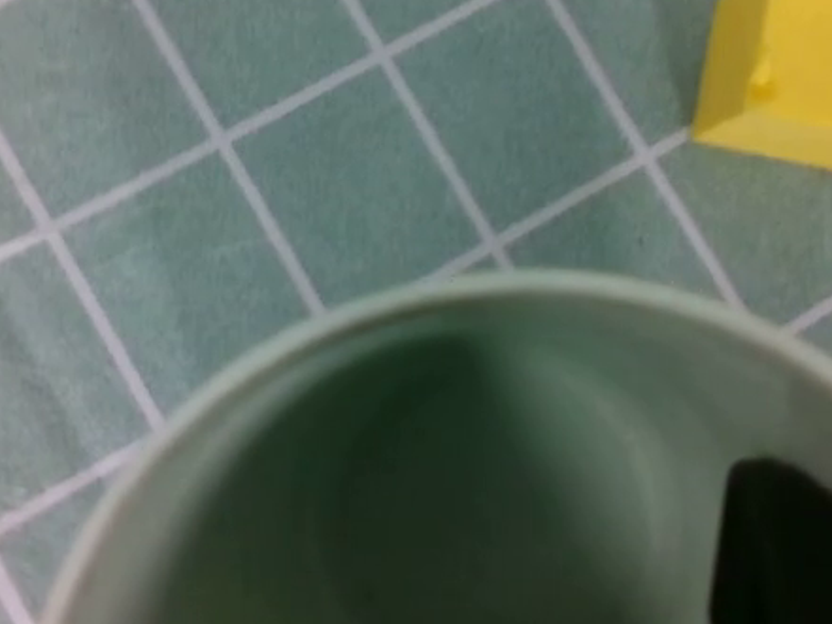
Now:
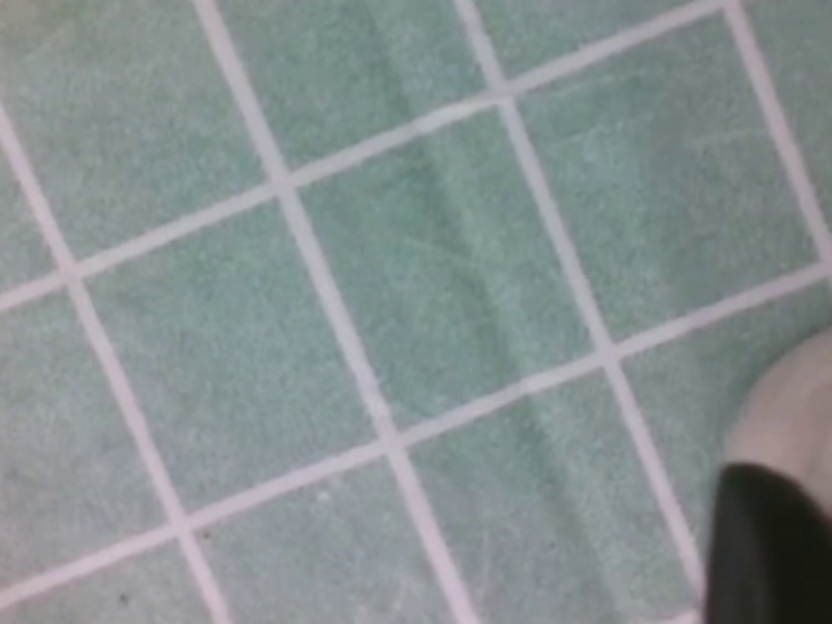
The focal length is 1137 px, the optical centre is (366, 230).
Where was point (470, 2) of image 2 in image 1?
[17, 163]
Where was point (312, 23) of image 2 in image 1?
out of view
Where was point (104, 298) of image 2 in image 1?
out of view
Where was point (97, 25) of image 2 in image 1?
out of view
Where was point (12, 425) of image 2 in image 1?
out of view
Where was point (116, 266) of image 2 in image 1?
out of view
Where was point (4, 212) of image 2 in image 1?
out of view
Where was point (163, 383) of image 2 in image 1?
out of view
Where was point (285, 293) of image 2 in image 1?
out of view
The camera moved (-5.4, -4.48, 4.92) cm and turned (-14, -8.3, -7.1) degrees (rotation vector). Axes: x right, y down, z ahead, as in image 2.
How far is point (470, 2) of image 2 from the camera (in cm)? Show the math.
Match in image 1: (17, 163)
Lens distortion: small
Without the rotation = (17, 163) rotated by (14, 8.3, 7.1) degrees = (207, -152)
Disparity in x = 207 - 470 = -263 px
Pixels from centre = 207 - 366 = -159 px
Depth = (focal length · move right - pixels from centre · move ahead) / disparity = (1137 · (-5.4) - (-159) · 4.92) / (-263) = (-6139.8 - (-782.28)) / (-263) = -5357.52 / (-263) = 20.4 cm
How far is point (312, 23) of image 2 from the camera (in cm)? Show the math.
Match in image 1: out of view, so can't triangulate
Estimated depth ≈ 20.7 cm
